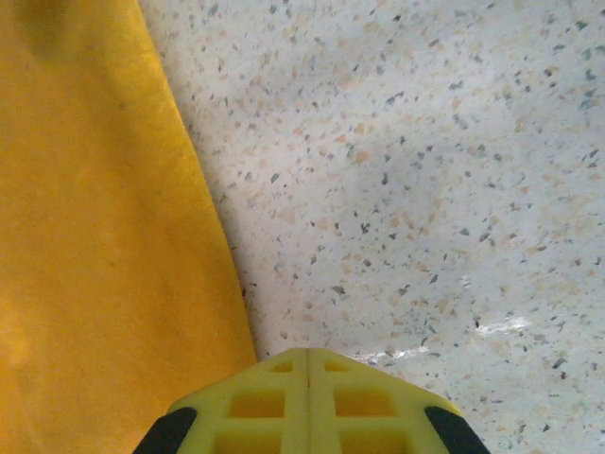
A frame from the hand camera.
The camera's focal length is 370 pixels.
Q: If I'm looking through this camera, how far away is pixel column 153, row 356?
A: 0.13 m B: 0.25 m
A: A
Q: From pixel column 277, row 104, how far is pixel column 153, row 356?
A: 0.10 m B: 0.03 m C: 0.05 m D: 0.19 m
A: A
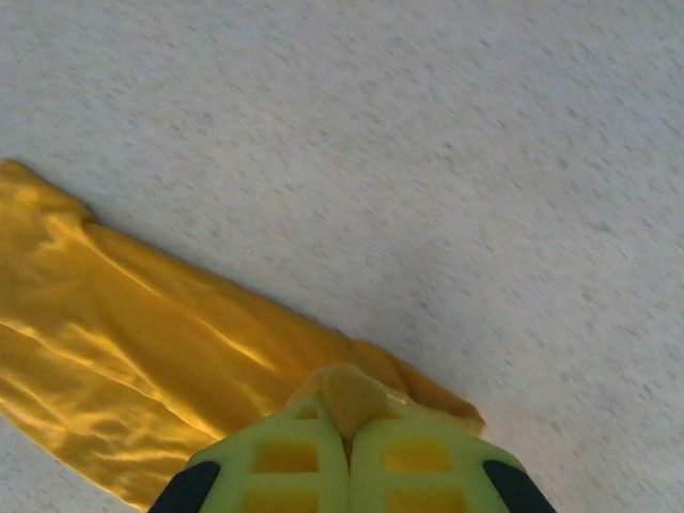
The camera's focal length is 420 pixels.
Q: If I'm looking through this camera, how far away is pixel column 121, row 39?
A: 0.08 m B: 0.04 m C: 0.16 m D: 0.31 m
A: D
Q: From pixel column 121, row 39, how far is pixel column 47, row 344?
A: 0.35 m B: 0.23 m C: 0.53 m
A: B
